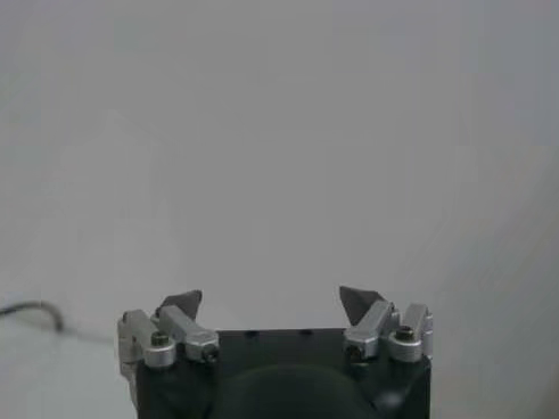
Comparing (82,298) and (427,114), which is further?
(82,298)

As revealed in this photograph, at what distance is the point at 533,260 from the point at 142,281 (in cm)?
44.9

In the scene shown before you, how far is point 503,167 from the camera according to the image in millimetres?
403

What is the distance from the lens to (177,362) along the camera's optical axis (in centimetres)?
13.7

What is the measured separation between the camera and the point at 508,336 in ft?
1.444

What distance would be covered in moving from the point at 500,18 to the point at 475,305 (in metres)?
0.301

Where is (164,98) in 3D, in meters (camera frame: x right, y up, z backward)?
(-0.126, 0.121, -0.406)

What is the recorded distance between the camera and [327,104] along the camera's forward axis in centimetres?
39.8

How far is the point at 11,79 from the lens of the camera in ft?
1.367

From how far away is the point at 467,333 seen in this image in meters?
0.442

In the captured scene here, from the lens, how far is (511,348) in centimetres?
44.3

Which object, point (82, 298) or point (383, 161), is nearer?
point (383, 161)

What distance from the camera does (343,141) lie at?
405 mm

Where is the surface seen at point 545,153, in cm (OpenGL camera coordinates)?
(27.3, 5.8, -39.6)

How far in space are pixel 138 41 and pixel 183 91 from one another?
0.071 metres

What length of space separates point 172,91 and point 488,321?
0.442 m

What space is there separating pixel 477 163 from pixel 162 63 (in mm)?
351

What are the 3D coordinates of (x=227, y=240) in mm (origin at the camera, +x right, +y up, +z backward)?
(-61, -36, -433)

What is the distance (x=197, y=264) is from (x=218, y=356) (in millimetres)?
307

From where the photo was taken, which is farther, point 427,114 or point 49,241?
point 49,241

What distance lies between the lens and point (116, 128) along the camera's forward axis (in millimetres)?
417
